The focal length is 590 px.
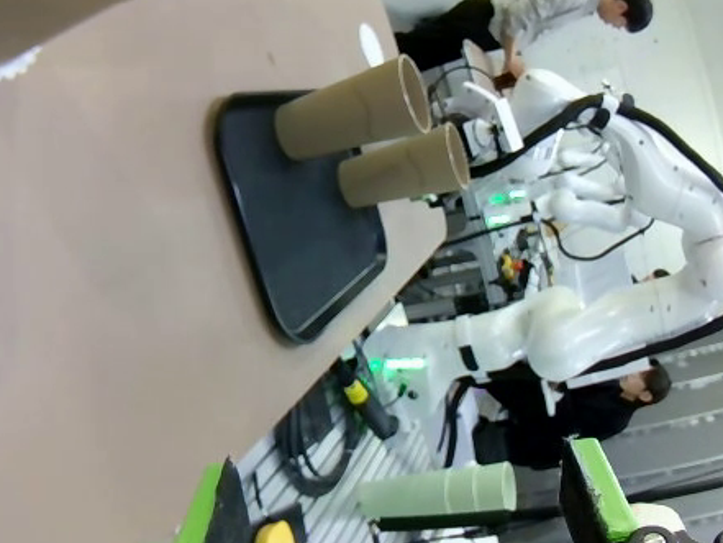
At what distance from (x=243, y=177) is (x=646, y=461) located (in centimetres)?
407.8

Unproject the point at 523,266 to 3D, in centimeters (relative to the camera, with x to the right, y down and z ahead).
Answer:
(75.3, -2.0, 271.4)

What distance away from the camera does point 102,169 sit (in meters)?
0.41

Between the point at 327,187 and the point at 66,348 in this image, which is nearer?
the point at 66,348

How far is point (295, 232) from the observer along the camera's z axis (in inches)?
25.58

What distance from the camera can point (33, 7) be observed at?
267 millimetres

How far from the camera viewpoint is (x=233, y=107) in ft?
1.88

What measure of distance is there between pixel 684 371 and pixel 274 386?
5.06 metres

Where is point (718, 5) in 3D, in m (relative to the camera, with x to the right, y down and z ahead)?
(2.634, -1.935, 3.543)

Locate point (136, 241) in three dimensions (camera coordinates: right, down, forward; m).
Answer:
(-0.168, -0.021, 0.428)

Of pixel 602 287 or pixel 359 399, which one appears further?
pixel 602 287

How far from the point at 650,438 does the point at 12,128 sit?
4.55 meters

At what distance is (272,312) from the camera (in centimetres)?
56.1

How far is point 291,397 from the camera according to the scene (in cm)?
58.2

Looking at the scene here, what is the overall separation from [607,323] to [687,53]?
4612mm

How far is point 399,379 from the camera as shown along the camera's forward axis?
1112 millimetres

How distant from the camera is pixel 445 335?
1.11 m

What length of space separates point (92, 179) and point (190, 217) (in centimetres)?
11.0

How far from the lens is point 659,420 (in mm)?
4136

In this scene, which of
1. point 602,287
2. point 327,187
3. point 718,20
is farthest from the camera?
point 718,20

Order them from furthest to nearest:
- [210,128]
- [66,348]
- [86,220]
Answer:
[210,128] → [86,220] → [66,348]

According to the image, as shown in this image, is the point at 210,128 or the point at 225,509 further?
the point at 210,128

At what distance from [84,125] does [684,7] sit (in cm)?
536.7
